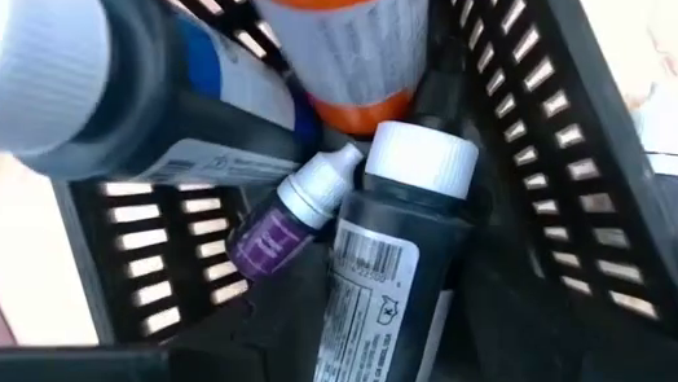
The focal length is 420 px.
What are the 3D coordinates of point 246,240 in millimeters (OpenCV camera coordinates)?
(-26, 14, 119)

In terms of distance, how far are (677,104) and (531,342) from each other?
81 mm

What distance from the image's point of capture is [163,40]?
6.7cm

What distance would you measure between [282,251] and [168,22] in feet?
0.220

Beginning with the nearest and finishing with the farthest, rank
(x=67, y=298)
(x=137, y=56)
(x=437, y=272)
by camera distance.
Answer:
1. (x=137, y=56)
2. (x=437, y=272)
3. (x=67, y=298)

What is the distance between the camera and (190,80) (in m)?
0.073

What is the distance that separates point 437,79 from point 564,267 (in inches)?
2.40

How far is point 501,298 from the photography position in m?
0.080

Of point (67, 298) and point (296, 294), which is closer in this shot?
point (296, 294)

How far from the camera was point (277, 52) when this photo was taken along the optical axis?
0.131m

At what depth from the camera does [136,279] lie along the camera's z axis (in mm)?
111

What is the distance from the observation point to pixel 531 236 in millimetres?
118

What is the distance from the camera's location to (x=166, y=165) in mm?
78

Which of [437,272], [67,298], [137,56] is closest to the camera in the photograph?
[137,56]

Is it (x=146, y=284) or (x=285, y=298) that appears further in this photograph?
(x=146, y=284)

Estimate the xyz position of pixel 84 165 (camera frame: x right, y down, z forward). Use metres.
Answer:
(-0.039, -0.004, 0.067)

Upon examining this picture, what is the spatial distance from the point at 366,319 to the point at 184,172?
1.98 inches

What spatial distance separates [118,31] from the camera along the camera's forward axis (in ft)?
0.205

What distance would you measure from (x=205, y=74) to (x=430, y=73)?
0.184 feet

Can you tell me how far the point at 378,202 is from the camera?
0.094 m

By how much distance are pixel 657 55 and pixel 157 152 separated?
0.122m

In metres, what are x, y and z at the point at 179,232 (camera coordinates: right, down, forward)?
(-0.048, 0.013, 0.129)

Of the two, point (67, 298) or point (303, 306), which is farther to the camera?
point (67, 298)
